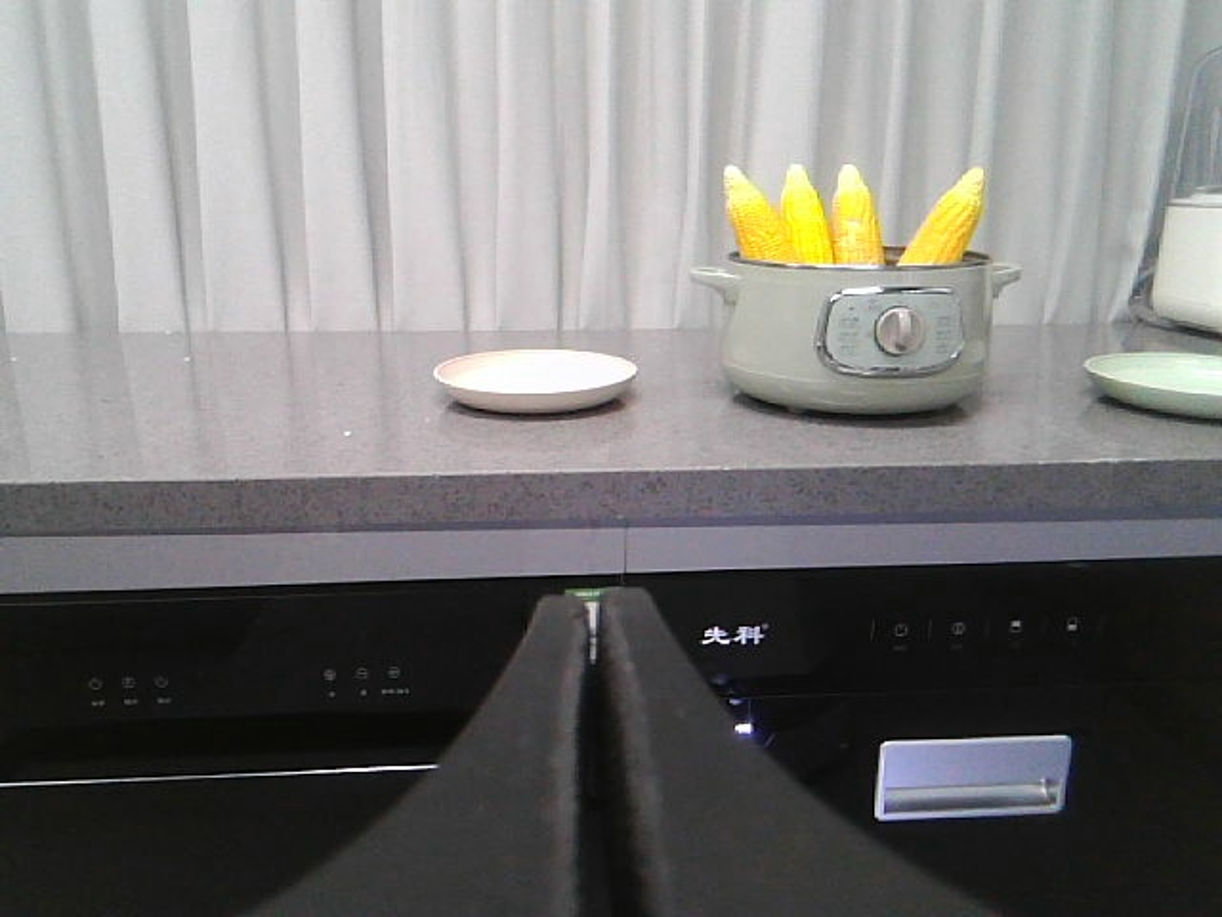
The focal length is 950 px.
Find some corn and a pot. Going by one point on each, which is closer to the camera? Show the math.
Corn: at (940, 243), depth ≈ 86.9 cm
Pot: at (846, 339), depth ≈ 77.4 cm
Compare the depths: 77.4 < 86.9
Closer to the camera: pot
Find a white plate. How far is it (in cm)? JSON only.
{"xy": [1180, 373], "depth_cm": 93.1}
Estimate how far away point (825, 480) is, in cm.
70.9
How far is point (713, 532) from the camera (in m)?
0.72
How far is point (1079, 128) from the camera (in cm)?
124.8
